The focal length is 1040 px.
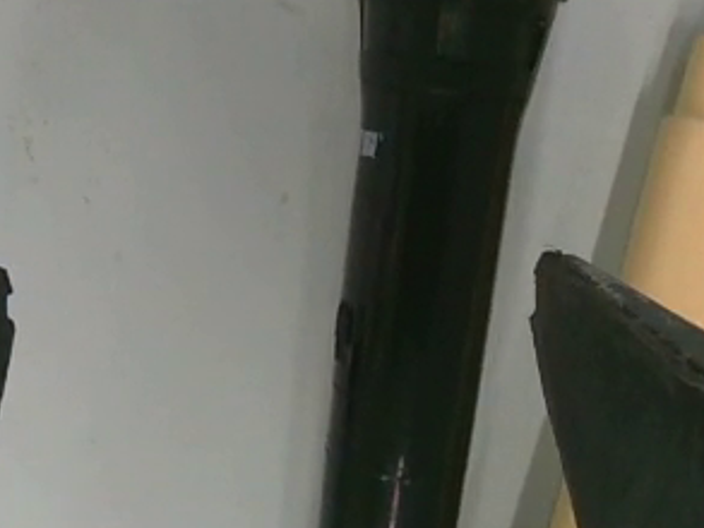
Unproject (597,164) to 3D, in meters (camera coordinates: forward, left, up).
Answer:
(0.267, -0.062, 0.026)

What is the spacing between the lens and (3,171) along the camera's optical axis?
11.23 inches

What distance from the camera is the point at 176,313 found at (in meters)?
0.286

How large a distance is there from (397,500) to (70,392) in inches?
3.96

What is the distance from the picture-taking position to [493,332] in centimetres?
27.7

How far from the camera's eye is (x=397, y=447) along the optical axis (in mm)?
250

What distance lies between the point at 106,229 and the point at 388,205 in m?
0.089

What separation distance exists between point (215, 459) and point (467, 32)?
0.457 feet

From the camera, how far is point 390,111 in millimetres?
235

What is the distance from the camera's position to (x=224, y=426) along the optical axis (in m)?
0.289

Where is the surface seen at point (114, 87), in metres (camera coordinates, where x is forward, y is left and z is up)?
(0.278, 0.066, 0.049)

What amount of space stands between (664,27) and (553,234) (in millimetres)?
59

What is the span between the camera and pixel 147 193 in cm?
28.1

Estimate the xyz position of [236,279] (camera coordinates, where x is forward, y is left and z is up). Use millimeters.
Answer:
(282, 32, -4)

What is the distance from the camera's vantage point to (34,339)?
29.2 centimetres

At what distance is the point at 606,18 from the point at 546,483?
0.399 feet

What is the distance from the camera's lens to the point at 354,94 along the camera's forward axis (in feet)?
0.890
